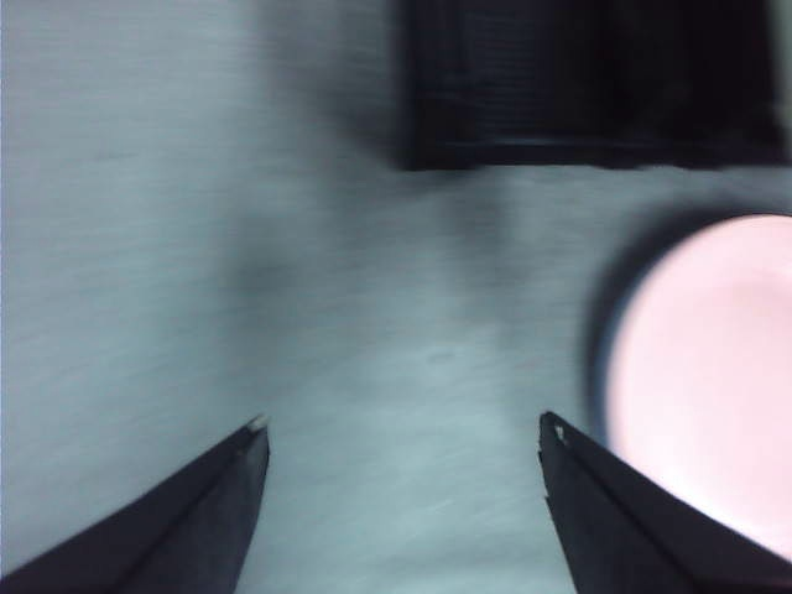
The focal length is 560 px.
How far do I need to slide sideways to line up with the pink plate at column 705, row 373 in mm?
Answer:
158 to the right
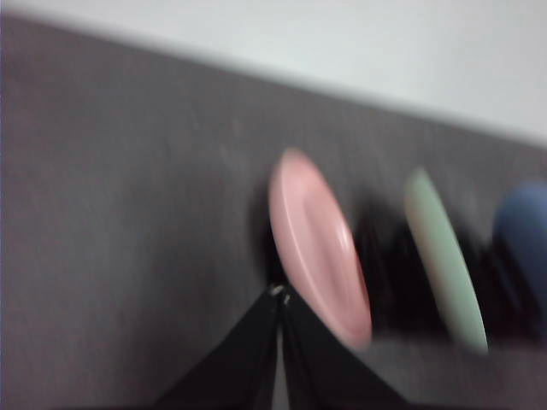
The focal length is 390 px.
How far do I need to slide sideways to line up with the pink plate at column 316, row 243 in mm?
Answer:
38 to the right
